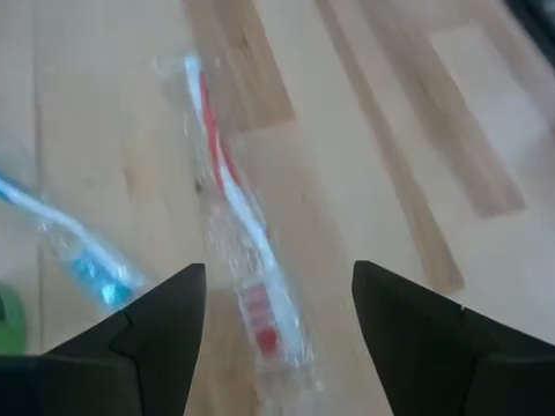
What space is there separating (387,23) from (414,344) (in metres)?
0.208

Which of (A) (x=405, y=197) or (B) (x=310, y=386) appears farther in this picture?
(A) (x=405, y=197)

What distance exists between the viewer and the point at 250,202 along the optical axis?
178 millimetres

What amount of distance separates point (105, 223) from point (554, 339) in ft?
0.652

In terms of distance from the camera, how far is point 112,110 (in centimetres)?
19.6

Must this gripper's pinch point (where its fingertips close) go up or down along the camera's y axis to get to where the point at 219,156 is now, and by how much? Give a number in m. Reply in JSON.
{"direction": "up", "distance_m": 0.046}

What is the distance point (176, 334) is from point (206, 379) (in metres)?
0.084

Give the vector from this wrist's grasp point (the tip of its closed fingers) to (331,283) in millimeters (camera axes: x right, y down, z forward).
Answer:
(21, 13, 54)

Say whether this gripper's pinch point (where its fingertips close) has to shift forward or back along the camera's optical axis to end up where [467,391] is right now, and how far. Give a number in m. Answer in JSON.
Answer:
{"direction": "back", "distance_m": 0.047}

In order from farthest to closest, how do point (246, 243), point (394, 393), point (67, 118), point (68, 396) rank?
point (67, 118) → point (246, 243) → point (394, 393) → point (68, 396)

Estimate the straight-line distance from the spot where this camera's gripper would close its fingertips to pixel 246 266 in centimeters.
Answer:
5.8

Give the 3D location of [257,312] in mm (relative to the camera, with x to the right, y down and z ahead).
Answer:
(-9, 44, 158)

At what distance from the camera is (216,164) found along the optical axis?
18.5 centimetres

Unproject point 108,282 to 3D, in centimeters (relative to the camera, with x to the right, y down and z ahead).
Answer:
(-7.3, 3.2, 15.4)

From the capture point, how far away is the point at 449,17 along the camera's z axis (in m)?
0.231

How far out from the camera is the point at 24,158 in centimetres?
18.3

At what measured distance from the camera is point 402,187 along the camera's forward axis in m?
0.184

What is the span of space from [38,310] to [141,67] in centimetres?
13.9

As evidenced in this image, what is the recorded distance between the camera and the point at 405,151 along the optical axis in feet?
0.631

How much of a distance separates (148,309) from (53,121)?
167 mm

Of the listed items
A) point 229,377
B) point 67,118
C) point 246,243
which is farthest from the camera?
point 67,118

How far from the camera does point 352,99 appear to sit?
8.04 inches

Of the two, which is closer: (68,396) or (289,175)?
(68,396)

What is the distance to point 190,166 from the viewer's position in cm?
18.4

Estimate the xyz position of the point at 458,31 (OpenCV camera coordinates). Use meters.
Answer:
(0.106, -0.103, 0.227)

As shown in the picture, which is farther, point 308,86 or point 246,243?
point 308,86

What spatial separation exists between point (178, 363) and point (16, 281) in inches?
4.97
